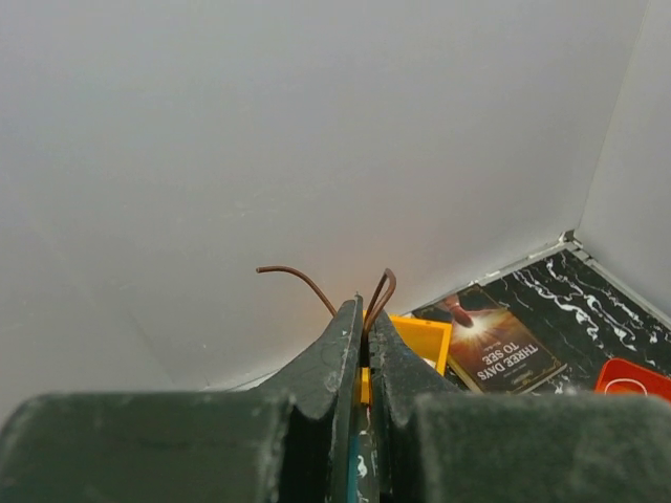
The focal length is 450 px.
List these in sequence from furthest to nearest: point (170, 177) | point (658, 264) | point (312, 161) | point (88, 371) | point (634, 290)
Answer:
point (634, 290) > point (658, 264) > point (88, 371) > point (312, 161) > point (170, 177)

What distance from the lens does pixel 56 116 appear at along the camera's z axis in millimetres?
439

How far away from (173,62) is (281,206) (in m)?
0.205

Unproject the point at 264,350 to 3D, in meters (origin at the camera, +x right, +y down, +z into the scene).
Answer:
(-0.109, 0.155, 0.716)

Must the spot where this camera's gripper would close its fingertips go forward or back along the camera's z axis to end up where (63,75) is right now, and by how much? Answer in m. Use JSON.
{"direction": "forward", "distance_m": 0.275}

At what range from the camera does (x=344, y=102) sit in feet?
1.754

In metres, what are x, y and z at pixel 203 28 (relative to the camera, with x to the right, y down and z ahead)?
(-0.124, -0.212, 0.441)

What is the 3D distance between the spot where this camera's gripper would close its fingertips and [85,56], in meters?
0.407

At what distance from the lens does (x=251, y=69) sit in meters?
0.478

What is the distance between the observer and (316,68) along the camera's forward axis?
0.501 metres

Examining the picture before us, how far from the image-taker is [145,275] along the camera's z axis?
0.566m

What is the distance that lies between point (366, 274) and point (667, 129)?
500 mm

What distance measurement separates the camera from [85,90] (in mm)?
436

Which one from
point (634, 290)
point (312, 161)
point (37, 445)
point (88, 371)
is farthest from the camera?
point (634, 290)

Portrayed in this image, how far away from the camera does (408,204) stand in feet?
2.176

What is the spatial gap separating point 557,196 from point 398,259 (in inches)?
12.85

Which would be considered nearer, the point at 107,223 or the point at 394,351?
the point at 394,351

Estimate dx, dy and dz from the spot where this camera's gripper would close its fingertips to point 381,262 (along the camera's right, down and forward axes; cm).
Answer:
(6.3, -0.2, 56.0)

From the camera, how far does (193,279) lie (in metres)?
0.596

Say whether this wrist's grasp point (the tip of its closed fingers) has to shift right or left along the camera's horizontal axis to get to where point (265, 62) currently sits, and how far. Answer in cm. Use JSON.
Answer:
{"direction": "left", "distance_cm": 8.1}

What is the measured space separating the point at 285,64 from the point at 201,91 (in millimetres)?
91

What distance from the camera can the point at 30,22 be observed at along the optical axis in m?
0.395

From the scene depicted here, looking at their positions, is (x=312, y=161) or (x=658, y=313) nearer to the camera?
(x=312, y=161)

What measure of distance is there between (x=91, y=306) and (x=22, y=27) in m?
0.303

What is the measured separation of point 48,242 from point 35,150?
102 millimetres

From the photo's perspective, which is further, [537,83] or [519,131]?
[519,131]

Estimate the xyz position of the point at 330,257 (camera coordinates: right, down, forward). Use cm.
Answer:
(-0.5, 0.9, 66.3)
